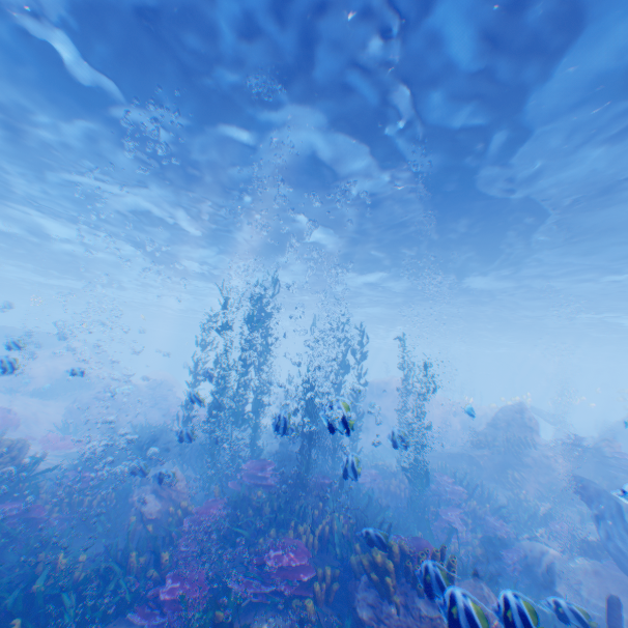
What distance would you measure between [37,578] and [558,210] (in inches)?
776

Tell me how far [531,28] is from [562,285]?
20.2 metres

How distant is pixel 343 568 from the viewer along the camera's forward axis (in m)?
7.39

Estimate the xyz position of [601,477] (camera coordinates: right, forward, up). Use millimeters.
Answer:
(12721, 14559, -7228)

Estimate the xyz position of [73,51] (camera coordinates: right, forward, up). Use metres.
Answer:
(-6.47, 9.01, 7.04)

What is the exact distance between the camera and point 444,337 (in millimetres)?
49703

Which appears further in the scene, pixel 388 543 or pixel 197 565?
pixel 197 565

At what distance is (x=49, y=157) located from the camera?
14.0 meters

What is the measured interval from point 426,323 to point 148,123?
119 feet

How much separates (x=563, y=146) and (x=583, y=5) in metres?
4.52

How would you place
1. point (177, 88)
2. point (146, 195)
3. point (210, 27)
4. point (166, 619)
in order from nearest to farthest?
point (166, 619), point (210, 27), point (177, 88), point (146, 195)

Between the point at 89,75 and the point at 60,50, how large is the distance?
0.78 meters

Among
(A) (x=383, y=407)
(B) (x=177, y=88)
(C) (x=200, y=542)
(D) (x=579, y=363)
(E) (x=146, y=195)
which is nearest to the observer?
(C) (x=200, y=542)

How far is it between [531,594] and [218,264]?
24.7 m

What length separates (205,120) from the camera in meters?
11.0

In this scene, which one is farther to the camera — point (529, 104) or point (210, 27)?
point (529, 104)

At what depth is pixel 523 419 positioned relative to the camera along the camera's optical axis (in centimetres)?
1759

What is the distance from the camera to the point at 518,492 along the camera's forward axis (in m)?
14.4

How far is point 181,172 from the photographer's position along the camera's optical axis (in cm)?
1411

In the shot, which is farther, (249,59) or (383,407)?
(383,407)

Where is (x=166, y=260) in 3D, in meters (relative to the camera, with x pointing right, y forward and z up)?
(-11.74, 26.41, 4.22)

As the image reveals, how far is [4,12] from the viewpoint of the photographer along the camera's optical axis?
8181mm

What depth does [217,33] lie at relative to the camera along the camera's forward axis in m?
8.14
